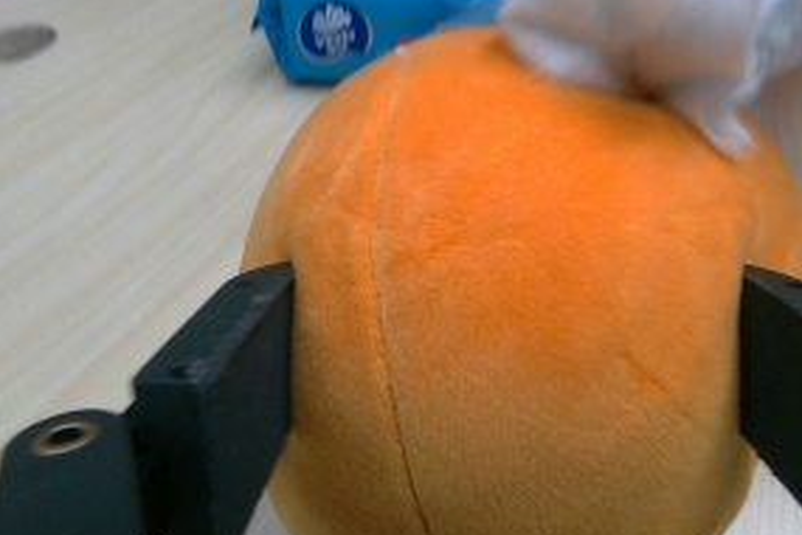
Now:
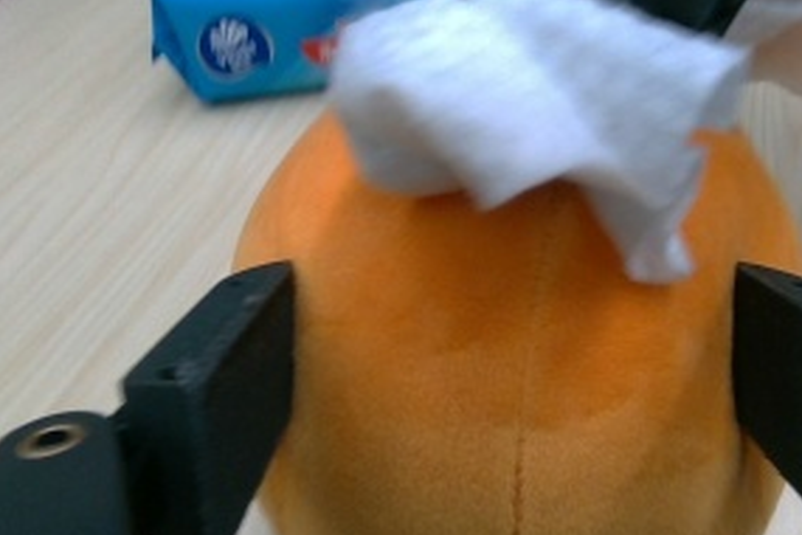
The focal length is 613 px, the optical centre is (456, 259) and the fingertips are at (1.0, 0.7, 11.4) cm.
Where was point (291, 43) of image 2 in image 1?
[389, 38]
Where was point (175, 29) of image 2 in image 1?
[281, 5]
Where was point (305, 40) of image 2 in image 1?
[403, 37]
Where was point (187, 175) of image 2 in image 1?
[268, 145]
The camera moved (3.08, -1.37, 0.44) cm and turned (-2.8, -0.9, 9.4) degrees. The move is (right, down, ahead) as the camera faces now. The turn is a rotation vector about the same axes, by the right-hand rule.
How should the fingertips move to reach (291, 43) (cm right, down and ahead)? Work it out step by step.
Same point in image 1: (389, 38)
Lens distortion: small
With the camera's turn undone = (389, 38) rotated by (2.8, 0.9, -9.4) degrees = (359, 18)
Parallax in x = 359 - 291 = 68 px
Pixels from centre = 359 - 456 = -97 px
Depth = (focal length · move right - pixels from centre · move ahead) / parallax = (613 · 3.08 - (-97) · 0.44) / 68 = (1888.04 - (-42.68)) / 68 = 1930.72 / 68 = 28.4 cm
Right of the camera = (x - centre x) · depth / focal length = (291 - 456) · 28.4 / 613 = -7.6 cm
Down from the camera = (y - centre y) · depth / focal length = (43 - 259) · 28.4 / 613 = -10.0 cm
Offset = (right, down, depth) - fingertips = (-7.6, -10.0, 28.4) - (1.0, 0.7, 11.4) = (-8.6, -10.7, 17.0) cm
If I closed now, would that point be between the fingertips? no
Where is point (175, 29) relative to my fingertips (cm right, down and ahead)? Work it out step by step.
Same point in image 1: (281, 5)
Lens distortion: small
With the camera's turn undone = (281, 5) rotated by (2.8, 0.9, -9.4) degrees = (246, 3)
Parallax in x = 246 - 175 = 71 px
Pixels from centre = 246 - 456 = -210 px
Depth = (focal length · move right - pixels from centre · move ahead) / parallax = (613 · 3.08 - (-210) · 0.44) / 71 = (1888.04 - (-92.4)) / 71 = 1980.44 / 71 = 27.9 cm
Right of the camera ≈ -12.9 cm
Down from the camera ≈ -10.6 cm
Offset = (right, down, depth) - fingertips = (-12.9, -10.6, 27.9) - (1.0, 0.7, 11.4) = (-13.9, -11.3, 16.5) cm
If I closed now, would that point be between the fingertips? no
